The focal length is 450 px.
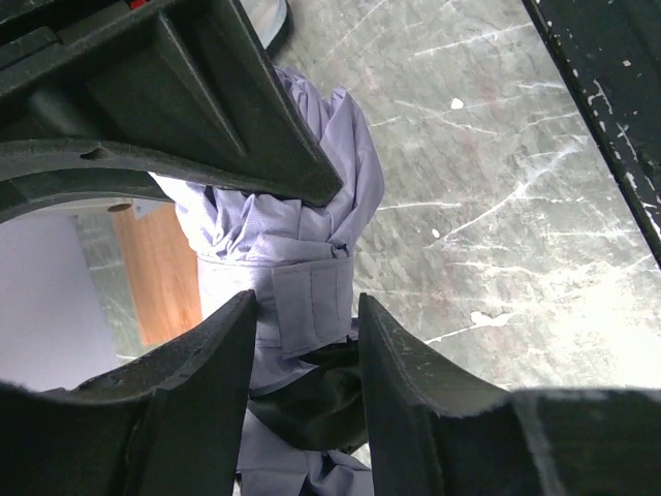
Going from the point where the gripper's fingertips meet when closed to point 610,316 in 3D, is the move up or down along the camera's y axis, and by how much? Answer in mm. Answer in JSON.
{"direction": "down", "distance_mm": 30}

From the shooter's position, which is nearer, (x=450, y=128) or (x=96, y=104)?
(x=96, y=104)

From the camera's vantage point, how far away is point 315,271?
15.4 centimetres

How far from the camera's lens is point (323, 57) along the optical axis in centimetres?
42.9

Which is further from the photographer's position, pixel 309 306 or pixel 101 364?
pixel 101 364

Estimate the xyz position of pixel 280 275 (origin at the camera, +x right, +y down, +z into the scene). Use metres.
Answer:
(-0.017, 0.009, 0.148)

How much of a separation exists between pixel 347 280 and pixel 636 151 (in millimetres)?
251

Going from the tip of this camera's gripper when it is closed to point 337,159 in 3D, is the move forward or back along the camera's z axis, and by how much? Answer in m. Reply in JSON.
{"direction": "forward", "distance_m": 0.021}

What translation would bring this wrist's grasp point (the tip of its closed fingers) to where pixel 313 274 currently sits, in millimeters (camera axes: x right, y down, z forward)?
(2, -9, 4)

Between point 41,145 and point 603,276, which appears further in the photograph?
point 603,276

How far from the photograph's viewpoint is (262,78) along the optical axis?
14.9 cm

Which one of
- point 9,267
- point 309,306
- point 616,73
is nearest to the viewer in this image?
point 309,306

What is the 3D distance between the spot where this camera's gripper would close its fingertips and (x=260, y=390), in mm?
33

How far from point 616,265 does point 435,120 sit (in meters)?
0.175

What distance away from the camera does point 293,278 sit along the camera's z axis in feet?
0.492

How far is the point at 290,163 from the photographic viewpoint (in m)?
0.156

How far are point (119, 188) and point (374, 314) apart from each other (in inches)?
4.46

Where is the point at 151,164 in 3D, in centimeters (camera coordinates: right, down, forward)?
(-5.4, -2.5, 13.3)

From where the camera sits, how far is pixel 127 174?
17.0cm

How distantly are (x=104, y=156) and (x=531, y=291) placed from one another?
31.5cm

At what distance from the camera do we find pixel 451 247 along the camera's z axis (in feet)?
1.234

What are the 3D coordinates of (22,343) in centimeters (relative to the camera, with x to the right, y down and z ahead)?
(-43.8, 13.6, 62.2)

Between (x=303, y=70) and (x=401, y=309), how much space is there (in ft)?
0.829

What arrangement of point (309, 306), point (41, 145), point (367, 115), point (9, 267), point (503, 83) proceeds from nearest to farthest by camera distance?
point (41, 145) → point (309, 306) → point (503, 83) → point (367, 115) → point (9, 267)

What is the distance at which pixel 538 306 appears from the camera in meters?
0.342

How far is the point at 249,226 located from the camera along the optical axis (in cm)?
15.1

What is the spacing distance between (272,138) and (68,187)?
0.078 metres
